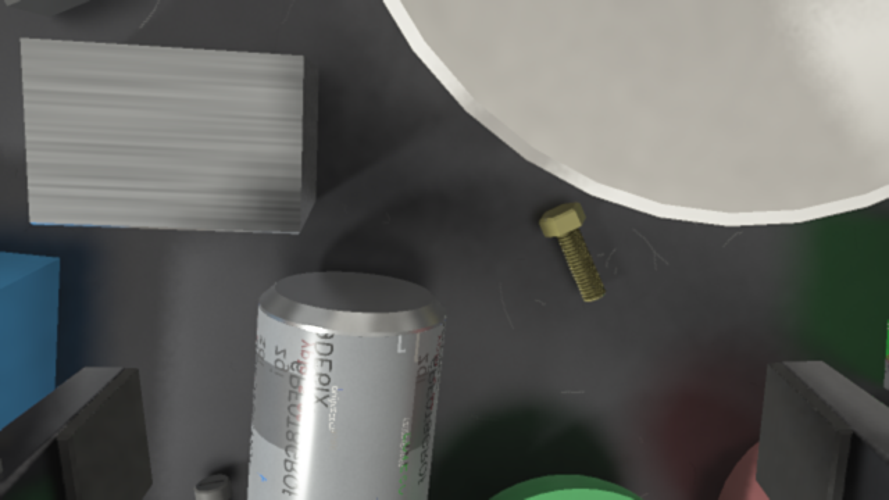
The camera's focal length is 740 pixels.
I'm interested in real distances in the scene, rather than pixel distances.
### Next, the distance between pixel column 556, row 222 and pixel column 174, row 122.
11.5 cm

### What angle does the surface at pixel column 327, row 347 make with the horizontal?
13°

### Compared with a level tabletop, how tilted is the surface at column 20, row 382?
90°

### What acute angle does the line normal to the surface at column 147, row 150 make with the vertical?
0°

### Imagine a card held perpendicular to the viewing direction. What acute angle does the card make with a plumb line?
77°

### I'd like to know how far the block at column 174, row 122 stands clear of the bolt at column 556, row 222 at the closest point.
7.0 cm

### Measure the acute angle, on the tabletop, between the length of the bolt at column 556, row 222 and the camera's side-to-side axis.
65°

